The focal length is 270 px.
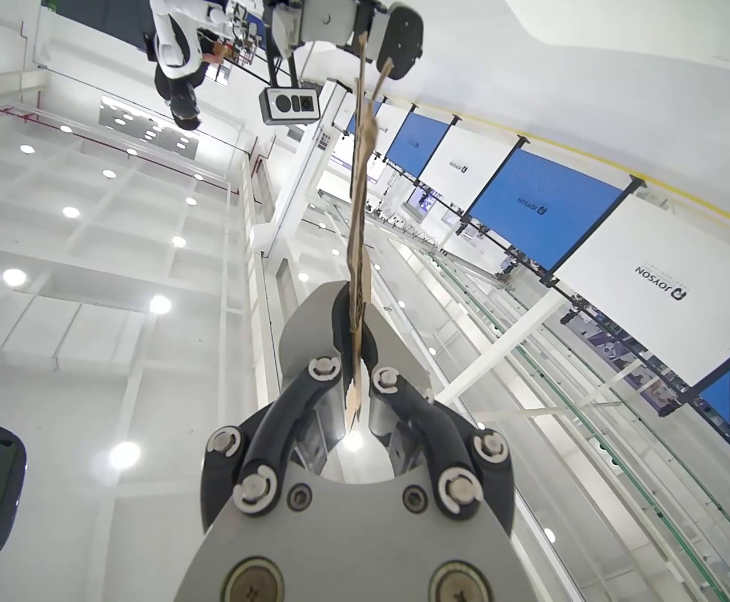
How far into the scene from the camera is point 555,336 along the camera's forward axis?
5346 millimetres

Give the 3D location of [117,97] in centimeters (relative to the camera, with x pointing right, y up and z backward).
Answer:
(-563.1, 501.3, -588.7)

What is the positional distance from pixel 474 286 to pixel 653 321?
14.104 feet

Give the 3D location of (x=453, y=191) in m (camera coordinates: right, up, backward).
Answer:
(1.411, 1.688, -3.871)

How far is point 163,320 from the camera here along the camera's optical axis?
180.33 inches

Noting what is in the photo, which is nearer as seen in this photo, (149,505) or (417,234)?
(149,505)

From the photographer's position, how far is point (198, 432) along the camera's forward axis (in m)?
3.539

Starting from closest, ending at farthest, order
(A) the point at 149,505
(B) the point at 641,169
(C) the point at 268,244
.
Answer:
(B) the point at 641,169 → (A) the point at 149,505 → (C) the point at 268,244

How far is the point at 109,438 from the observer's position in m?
2.962

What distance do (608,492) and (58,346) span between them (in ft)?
26.211

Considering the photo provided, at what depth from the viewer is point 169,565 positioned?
2445 millimetres

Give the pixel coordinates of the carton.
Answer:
(360, 188)

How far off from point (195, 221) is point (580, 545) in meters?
9.824

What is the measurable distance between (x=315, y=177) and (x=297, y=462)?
23.553ft

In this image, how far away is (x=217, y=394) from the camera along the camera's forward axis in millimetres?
4078

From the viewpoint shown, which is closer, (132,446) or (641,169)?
(641,169)

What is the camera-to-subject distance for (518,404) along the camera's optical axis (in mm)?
5040

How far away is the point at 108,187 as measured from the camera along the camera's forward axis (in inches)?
229.20
